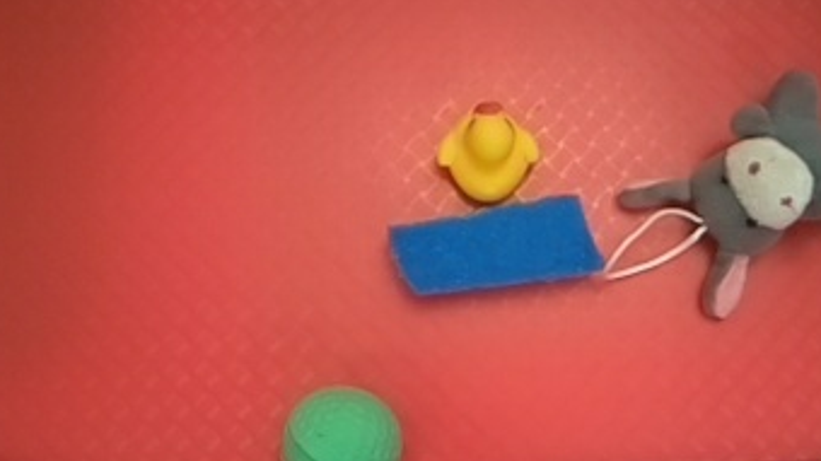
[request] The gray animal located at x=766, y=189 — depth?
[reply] approximately 26.7 cm
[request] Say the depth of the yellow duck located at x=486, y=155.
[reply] approximately 28.6 cm
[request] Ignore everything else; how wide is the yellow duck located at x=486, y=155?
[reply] approximately 3.1 cm
